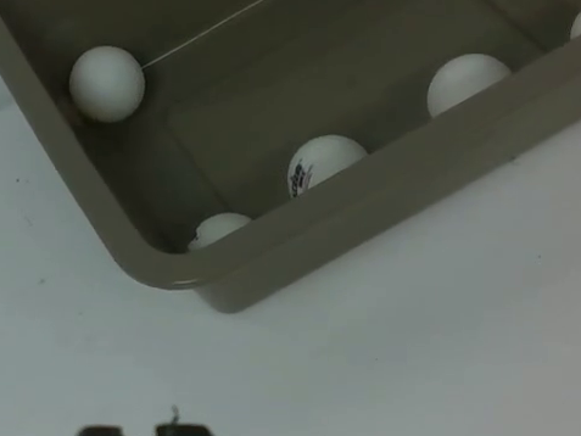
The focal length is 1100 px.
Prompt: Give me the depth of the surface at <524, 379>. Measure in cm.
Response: 47.7 centimetres

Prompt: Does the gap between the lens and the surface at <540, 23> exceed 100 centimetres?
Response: no

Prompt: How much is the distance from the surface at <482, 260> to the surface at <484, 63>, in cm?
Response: 9.1 centimetres

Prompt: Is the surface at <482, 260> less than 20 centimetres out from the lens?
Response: no

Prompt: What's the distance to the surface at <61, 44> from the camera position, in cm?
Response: 56.2 centimetres

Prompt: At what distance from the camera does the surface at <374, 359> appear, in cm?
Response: 48.9 centimetres

